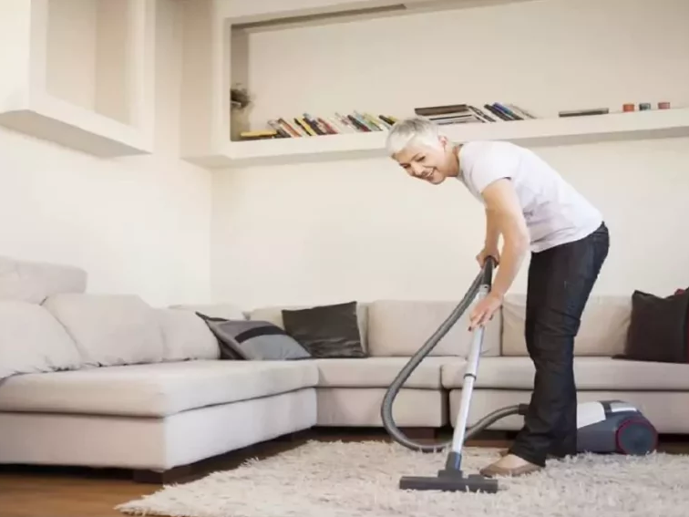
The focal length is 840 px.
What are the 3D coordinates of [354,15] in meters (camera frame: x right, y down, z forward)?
(0.07, -1.59, 5.52)

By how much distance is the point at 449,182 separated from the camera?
5.24m

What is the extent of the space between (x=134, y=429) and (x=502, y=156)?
58.5 inches

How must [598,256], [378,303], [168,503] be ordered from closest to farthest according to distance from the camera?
1. [168,503]
2. [598,256]
3. [378,303]

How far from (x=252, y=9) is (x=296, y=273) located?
66.3 inches

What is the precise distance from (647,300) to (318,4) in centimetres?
260

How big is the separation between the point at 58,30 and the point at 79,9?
0.24m

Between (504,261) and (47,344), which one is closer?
(504,261)

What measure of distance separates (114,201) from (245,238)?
1.12m

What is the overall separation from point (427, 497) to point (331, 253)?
3.13 meters

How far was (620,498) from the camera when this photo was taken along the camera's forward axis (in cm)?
239

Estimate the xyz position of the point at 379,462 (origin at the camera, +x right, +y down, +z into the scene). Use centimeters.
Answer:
(13, 75, 309)

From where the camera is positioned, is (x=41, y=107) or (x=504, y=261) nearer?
(x=504, y=261)

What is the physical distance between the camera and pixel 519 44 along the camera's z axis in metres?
5.22

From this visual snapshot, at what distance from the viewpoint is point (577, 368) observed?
3.77 metres

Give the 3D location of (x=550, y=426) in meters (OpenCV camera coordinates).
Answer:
(0.67, 0.54, 2.73)

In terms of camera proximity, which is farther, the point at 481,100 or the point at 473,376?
the point at 481,100

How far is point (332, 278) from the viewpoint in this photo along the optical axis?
539cm

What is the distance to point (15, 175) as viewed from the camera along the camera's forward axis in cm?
389

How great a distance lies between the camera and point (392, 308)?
187 inches

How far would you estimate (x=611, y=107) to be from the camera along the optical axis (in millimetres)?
5022

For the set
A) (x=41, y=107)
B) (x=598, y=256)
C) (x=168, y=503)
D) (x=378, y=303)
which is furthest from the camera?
(x=378, y=303)

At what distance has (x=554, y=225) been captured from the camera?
2792 millimetres
